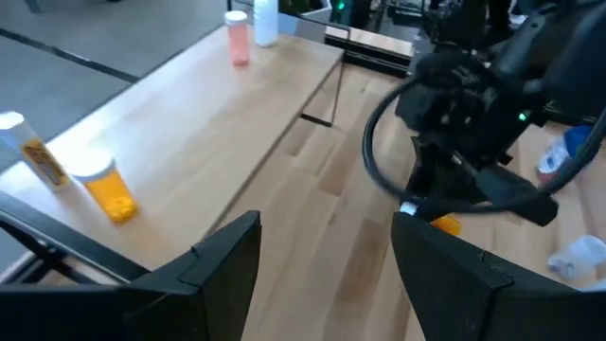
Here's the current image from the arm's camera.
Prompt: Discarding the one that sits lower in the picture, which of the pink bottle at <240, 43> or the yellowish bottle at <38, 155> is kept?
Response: The pink bottle

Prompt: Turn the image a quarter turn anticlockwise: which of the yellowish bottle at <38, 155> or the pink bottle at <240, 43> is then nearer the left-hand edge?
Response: The pink bottle

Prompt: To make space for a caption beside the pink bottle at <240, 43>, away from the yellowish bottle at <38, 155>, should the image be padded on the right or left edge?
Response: Right

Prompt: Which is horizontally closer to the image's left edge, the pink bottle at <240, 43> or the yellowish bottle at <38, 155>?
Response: The yellowish bottle

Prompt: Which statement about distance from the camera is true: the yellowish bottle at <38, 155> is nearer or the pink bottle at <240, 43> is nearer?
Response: The yellowish bottle is nearer

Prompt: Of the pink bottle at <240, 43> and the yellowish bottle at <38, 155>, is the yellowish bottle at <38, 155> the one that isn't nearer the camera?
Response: No

